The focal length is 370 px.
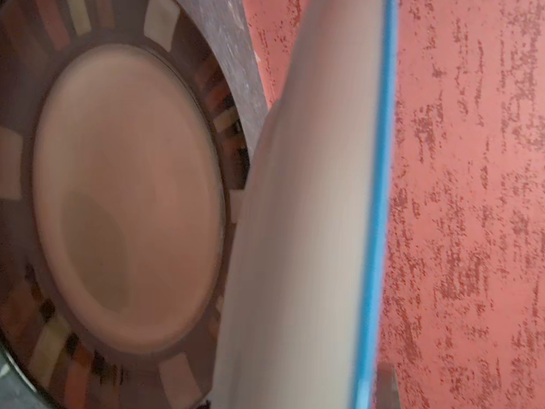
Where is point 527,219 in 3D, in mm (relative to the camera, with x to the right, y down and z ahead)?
(292, 17, 455)

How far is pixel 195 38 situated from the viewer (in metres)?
0.241

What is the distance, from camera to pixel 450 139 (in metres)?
0.437

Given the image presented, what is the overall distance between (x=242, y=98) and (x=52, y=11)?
0.793ft

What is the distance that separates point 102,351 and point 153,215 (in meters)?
0.076

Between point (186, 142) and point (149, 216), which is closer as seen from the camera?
point (149, 216)

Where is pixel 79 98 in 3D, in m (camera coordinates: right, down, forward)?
(-0.087, -0.044, 0.159)

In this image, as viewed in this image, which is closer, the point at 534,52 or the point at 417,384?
the point at 534,52

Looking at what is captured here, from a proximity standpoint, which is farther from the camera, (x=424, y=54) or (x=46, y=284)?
(x=424, y=54)

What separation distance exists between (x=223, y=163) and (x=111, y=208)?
114 mm

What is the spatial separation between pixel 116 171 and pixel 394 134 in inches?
13.96

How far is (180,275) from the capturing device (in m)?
0.224

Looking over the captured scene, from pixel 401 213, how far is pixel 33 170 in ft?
1.458

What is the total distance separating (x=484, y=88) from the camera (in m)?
0.408

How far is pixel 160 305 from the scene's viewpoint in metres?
0.202

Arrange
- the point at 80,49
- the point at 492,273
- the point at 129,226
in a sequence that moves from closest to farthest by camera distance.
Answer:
the point at 80,49 → the point at 129,226 → the point at 492,273

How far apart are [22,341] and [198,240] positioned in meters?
0.137

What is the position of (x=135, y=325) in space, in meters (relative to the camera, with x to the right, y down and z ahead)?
(-0.071, 0.058, 0.182)

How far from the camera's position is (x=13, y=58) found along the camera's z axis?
4.77 inches

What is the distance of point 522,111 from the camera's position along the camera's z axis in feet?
1.339

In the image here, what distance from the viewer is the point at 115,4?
177 millimetres

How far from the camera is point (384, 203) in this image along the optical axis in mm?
62

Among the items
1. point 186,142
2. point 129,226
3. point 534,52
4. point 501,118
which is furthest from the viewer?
point 501,118
